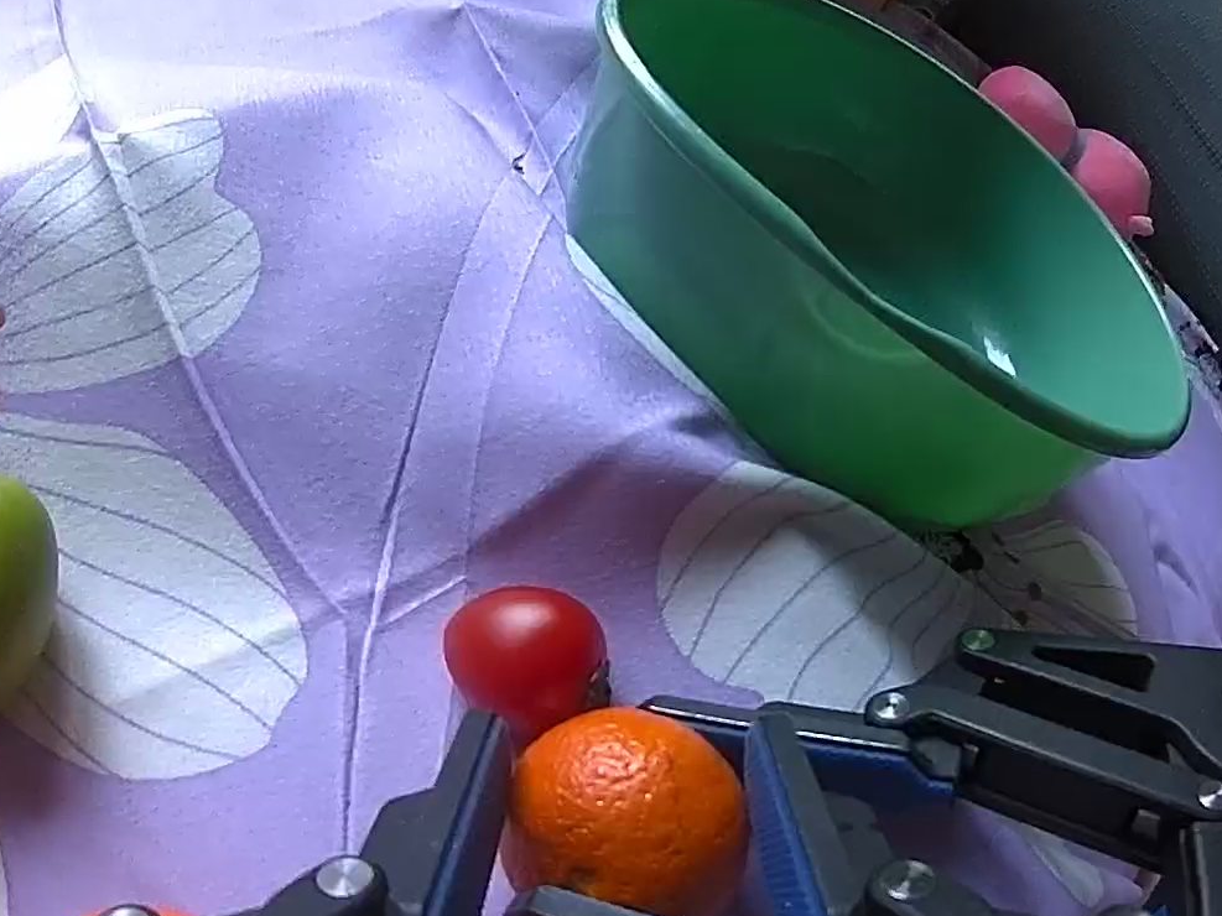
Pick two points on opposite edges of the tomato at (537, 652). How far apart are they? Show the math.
True size ≈ 2.9 cm
Opposite edges: (460, 694), (597, 620)
Size in the image = √((597 − 460)² + (694 − 620)²) = 156 px
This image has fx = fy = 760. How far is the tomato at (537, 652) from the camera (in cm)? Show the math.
Depth = focal length × true size / size in the image = 760 × 2.9 / 156 = 14.1 cm
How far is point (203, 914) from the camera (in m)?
0.108
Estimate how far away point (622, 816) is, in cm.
10.8
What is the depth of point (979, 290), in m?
0.273
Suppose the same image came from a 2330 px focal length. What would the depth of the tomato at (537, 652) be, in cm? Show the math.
Depth = focal length × true size / size in the image = 2330 × 2.9 / 156 = 43.3 cm
